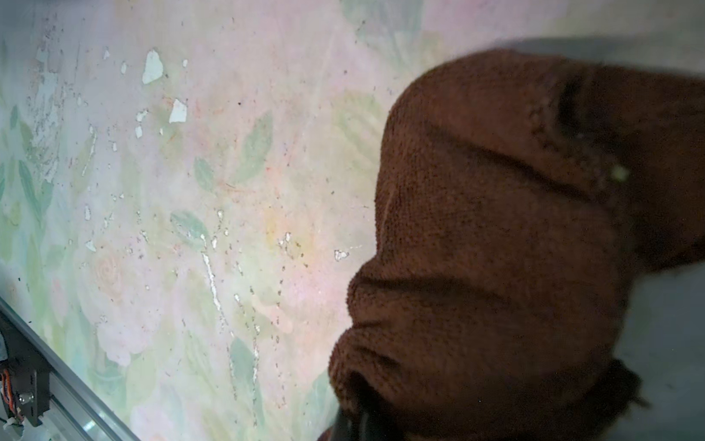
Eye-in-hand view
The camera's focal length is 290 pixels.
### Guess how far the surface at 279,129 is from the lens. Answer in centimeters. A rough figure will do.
The surface at 279,129 sits about 14 centimeters away.

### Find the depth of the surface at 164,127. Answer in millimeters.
180 millimeters.

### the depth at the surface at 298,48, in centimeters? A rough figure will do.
It's about 14 centimeters away.

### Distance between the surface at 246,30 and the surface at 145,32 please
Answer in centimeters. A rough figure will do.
Around 9 centimeters, point to point.

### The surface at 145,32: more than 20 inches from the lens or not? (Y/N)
N.

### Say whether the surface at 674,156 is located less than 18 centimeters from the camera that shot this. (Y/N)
Y.

